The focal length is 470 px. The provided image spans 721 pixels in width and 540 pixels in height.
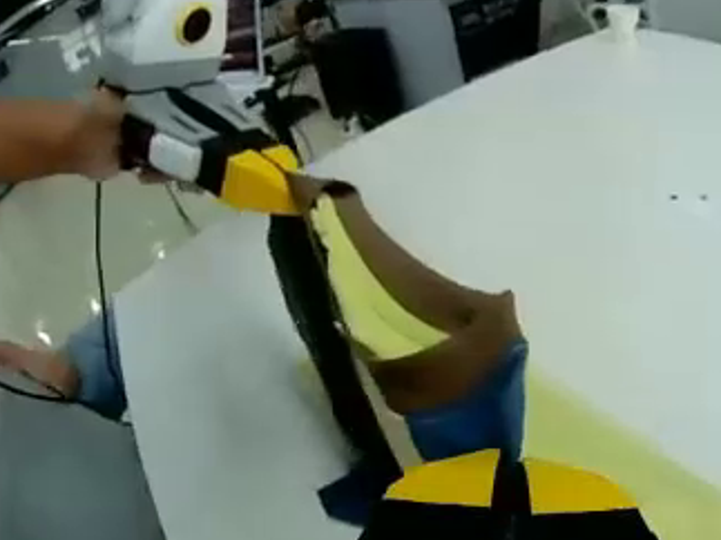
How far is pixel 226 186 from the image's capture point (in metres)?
0.249

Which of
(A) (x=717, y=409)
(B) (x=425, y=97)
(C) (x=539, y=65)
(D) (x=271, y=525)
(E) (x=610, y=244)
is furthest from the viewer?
(B) (x=425, y=97)

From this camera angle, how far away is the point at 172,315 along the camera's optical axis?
55.5 cm

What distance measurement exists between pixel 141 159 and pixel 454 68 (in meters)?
2.150

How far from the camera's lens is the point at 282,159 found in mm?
266

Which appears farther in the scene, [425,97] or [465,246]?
[425,97]

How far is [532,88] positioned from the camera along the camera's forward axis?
2.361 feet

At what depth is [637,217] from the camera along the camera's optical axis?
0.413 m

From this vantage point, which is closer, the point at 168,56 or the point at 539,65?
the point at 168,56

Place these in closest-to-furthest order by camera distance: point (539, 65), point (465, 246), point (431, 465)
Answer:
point (431, 465), point (465, 246), point (539, 65)

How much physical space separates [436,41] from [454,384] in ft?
7.594

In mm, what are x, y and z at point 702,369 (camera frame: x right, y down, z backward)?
(241, 79, -272)

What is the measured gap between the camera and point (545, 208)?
1.542 feet

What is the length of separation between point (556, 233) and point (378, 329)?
0.342 metres

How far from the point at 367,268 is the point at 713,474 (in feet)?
0.829

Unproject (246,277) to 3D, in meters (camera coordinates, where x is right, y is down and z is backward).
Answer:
(-0.138, 0.010, -0.559)

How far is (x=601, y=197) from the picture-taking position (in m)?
0.454

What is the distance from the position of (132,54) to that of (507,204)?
0.405 m

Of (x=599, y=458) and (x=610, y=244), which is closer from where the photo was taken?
(x=599, y=458)

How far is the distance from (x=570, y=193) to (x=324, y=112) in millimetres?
3108

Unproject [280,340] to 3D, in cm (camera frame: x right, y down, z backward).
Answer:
(-8.1, 6.8, -45.9)

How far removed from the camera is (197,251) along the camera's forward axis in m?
0.653

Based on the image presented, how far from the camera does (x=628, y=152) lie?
0.500 m
